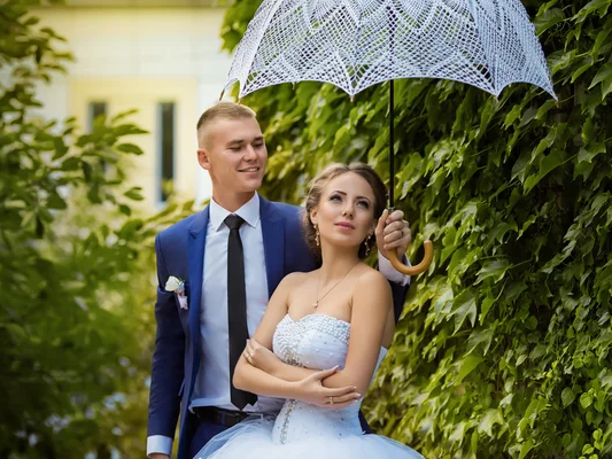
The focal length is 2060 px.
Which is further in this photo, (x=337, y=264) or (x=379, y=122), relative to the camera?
(x=379, y=122)

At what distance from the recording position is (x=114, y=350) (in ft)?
52.7

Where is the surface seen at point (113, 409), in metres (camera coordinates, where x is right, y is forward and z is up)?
(-1.67, 17.86, -1.56)

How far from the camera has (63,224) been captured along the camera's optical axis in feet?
70.5

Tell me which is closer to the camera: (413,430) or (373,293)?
(373,293)

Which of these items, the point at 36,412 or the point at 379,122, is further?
the point at 36,412

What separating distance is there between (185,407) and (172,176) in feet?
69.2

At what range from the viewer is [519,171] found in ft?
20.5

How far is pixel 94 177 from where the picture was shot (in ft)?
37.2

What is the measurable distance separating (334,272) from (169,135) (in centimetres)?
2146

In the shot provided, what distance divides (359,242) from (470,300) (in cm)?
79

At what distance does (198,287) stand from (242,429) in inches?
23.9

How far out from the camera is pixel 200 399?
6481mm

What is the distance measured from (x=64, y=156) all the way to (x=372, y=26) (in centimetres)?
633

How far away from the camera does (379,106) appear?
756cm

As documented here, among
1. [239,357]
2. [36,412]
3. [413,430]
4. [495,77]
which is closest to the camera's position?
[495,77]

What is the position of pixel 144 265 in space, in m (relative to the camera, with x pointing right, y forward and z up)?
(-1.50, 19.04, -0.33)

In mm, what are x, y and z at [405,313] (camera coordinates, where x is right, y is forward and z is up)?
(376, 7744, -317)

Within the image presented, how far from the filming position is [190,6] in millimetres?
26426

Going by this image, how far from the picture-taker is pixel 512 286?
21.0ft

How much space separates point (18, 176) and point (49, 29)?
1192 mm

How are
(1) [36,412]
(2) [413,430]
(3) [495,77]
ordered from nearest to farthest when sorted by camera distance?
(3) [495,77] < (2) [413,430] < (1) [36,412]

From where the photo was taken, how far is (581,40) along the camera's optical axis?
596 centimetres
